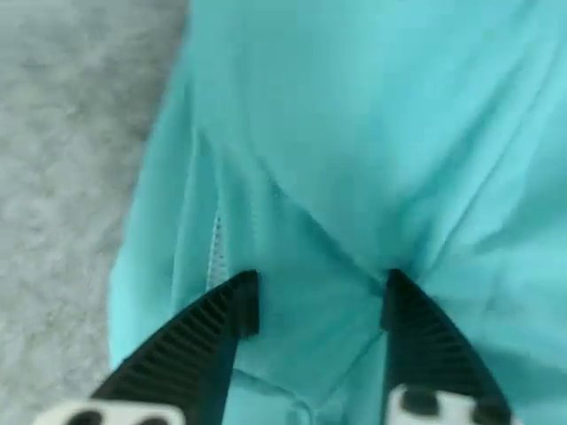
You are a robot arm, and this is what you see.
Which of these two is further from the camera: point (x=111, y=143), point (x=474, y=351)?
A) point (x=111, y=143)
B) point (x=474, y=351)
A
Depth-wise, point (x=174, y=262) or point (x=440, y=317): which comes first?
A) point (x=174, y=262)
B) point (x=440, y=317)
B
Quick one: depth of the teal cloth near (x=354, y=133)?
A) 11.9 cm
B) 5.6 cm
A
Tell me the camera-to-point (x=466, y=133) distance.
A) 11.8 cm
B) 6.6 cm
A
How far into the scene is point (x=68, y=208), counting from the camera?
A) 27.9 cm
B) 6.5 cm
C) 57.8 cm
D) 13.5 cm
D
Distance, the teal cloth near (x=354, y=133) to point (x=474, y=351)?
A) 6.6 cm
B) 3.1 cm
A
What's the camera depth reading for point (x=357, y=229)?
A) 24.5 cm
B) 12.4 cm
B
